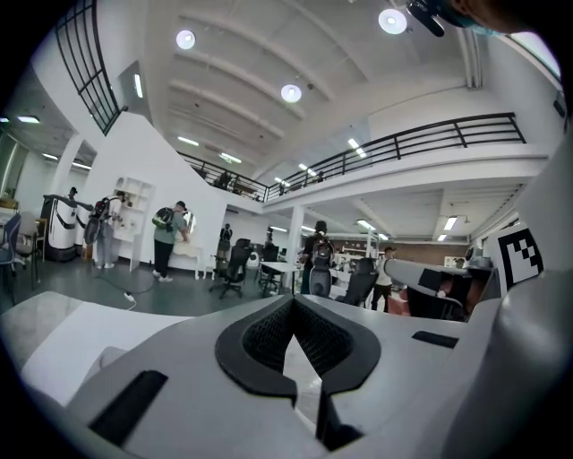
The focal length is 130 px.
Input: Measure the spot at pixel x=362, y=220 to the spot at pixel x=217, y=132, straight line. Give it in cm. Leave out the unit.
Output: 767
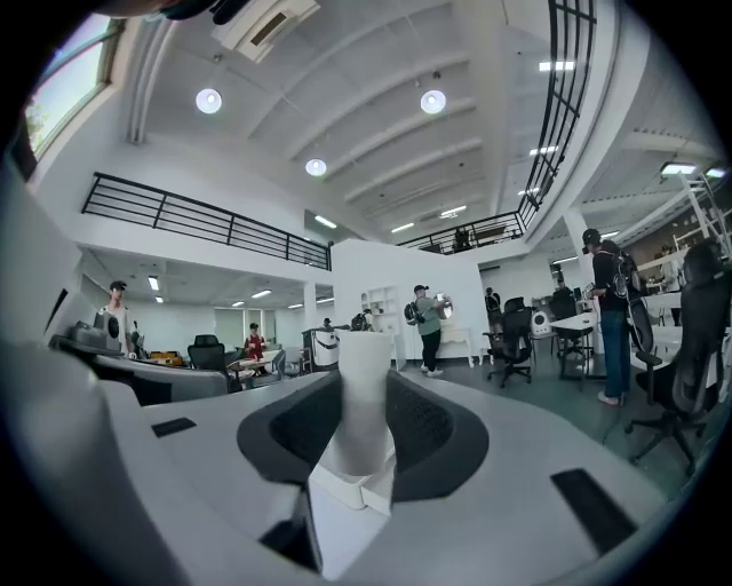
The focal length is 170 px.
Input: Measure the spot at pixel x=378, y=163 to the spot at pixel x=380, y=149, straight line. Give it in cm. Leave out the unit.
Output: 55
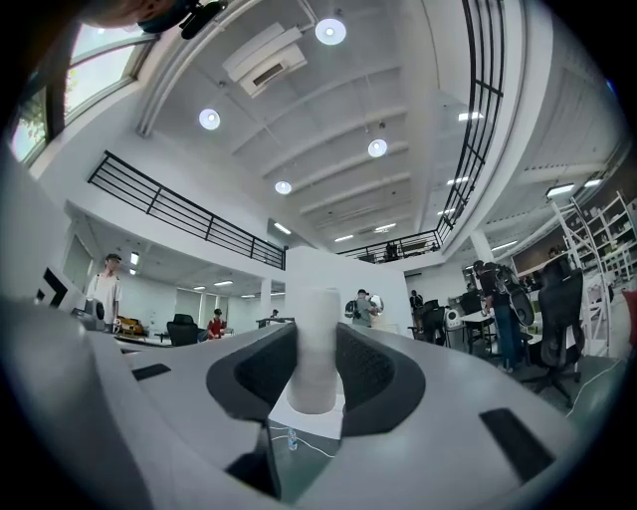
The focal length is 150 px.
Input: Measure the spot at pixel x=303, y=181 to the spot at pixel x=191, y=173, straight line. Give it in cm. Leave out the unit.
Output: 408
